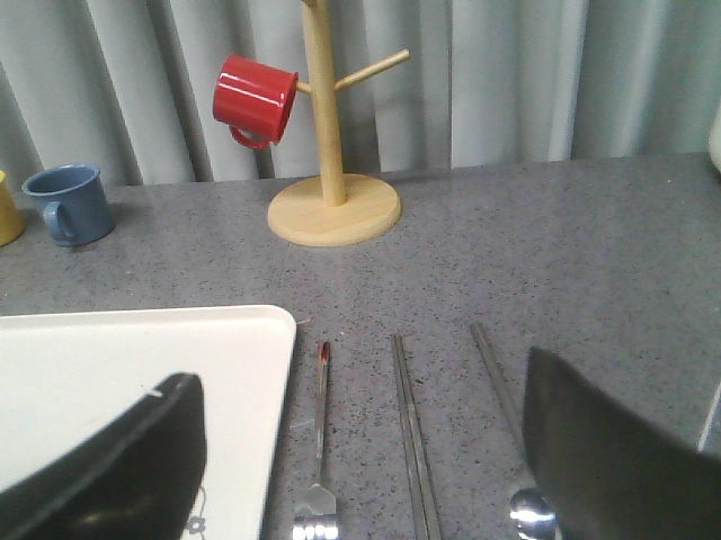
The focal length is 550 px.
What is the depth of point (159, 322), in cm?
47.0
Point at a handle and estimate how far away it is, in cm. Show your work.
Location: (53, 214)
Endpoints: (48, 203), (66, 240)
Size in pixels = sqrt((66 - 48)**2 + (240 - 203)**2) = 41 px
Actual size ~ 4.3 cm
Distance from the camera = focal length * actual size / size in pixels = 550 * 4.3 / 41 = 57.7 cm
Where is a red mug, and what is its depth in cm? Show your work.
Location: (254, 96)
Endpoints: (214, 92), (288, 115)
Size in pixels = sqrt((288 - 214)**2 + (115 - 92)**2) = 77 px
Actual size ~ 7.1 cm
Distance from the camera = focal length * actual size / size in pixels = 550 * 7.1 / 77 = 50.7 cm
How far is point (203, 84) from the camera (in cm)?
64.7
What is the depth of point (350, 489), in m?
0.334
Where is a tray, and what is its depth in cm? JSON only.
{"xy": [73, 368], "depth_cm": 43.0}
